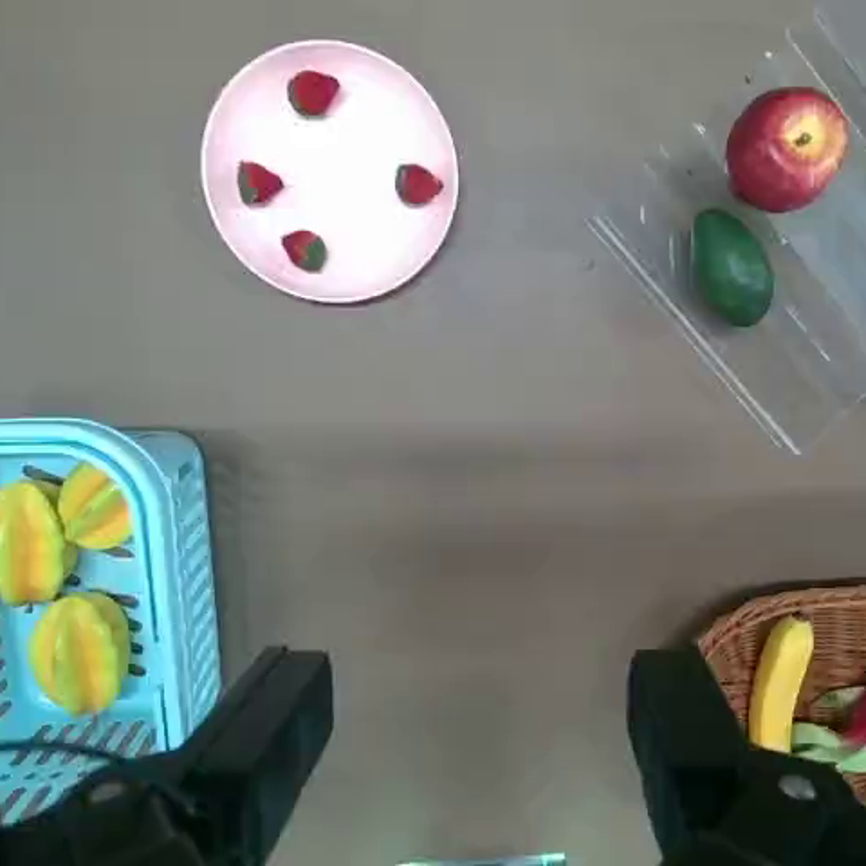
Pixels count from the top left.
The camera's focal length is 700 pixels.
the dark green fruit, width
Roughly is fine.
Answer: ~56 millimetres
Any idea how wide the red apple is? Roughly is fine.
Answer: ~74 millimetres
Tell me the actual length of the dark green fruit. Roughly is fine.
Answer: ~98 millimetres
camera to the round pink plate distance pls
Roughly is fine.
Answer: ~572 millimetres
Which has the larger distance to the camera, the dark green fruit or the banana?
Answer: the banana
